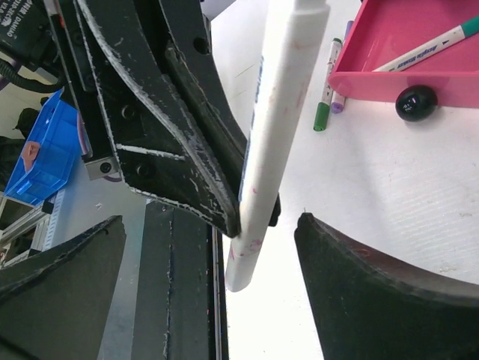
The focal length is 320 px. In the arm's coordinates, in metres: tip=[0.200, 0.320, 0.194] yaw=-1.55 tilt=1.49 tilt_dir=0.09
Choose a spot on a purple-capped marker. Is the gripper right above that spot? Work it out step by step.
Purple-capped marker: at (339, 99)
Going straight down, the gripper lands at: (210, 221)
Error right in the image ≈ 0.036 m
Error up in the image ≈ 0.195 m
Image right, in the arm's axes = (cos(yaw), sin(yaw)) = (cos(-1.55), sin(-1.55)) = (0.021, -1.000)
Image up, in the arm's axes = (-sin(yaw), cos(yaw)) = (1.000, 0.021)
Move = error right × image right + error up × image up = 0.036 × (0.021, -1.000) + 0.195 × (1.000, 0.021) = (0.196, -0.032) m
New position = tip + move = (0.200, 0.320) + (0.196, -0.032) = (0.396, 0.288) m
Length of the move = √(0.196² + (-0.032)²) = 0.199 m
Lined up (within 0.02 m)? 0.199 ≥ 0.02, so no
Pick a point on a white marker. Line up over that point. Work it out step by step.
White marker: at (438, 45)
Going straight down, the gripper lands at: (210, 221)
Error right in the image ≈ 0.130 m
Error up in the image ≈ 0.188 m
Image right, in the arm's axes = (cos(yaw), sin(yaw)) = (cos(-1.55), sin(-1.55)) = (0.021, -1.000)
Image up, in the arm's axes = (-sin(yaw), cos(yaw)) = (1.000, 0.021)
Move = error right × image right + error up × image up = 0.130 × (0.021, -1.000) + 0.188 × (1.000, 0.021) = (0.191, -0.126) m
New position = tip + move = (0.200, 0.320) + (0.191, -0.126) = (0.391, 0.194) m
Length of the move = √(0.191² + (-0.126)²) = 0.229 m
Lined up before the move (within 0.02 m)? 0.229 ≥ 0.02, so no
